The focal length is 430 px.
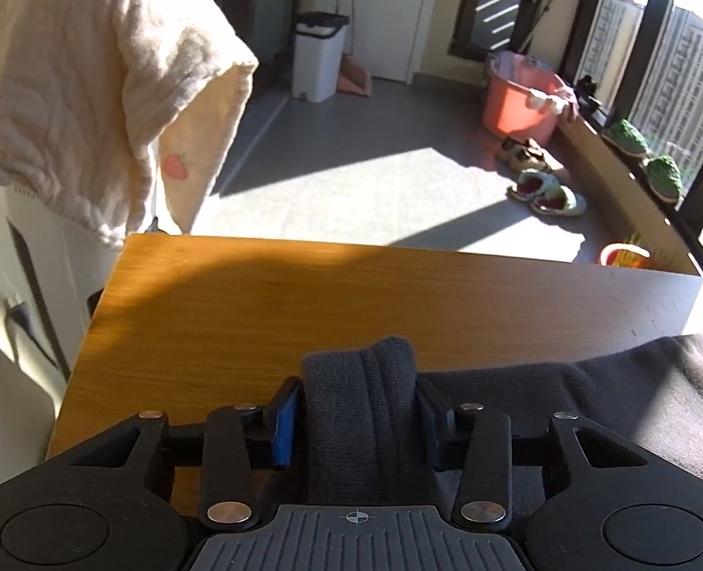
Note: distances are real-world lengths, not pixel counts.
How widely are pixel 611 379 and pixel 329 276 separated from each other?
0.154m

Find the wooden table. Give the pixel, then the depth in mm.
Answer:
(251, 295), 208 mm

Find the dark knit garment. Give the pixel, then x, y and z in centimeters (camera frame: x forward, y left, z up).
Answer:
(613, 393), at (16.9, -12.2, -5.1)

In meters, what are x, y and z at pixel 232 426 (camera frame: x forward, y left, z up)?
(0.089, 0.026, -0.031)

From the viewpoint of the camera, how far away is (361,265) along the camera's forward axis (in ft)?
0.773

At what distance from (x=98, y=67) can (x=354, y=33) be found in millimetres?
2165

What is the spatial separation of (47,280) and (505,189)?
1.439 metres

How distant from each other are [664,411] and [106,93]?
337 millimetres

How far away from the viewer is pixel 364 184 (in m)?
1.328

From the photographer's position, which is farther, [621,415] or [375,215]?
[375,215]

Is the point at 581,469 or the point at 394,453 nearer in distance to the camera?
the point at 581,469

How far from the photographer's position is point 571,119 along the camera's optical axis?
1.678 meters

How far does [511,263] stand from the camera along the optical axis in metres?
0.257

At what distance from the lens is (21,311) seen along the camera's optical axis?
428 mm

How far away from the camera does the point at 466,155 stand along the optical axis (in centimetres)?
160.0

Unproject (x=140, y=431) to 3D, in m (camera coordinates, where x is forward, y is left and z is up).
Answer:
(0.083, 0.047, -0.032)

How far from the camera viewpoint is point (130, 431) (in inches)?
3.24

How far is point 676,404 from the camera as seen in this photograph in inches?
6.99

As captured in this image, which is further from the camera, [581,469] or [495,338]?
[495,338]
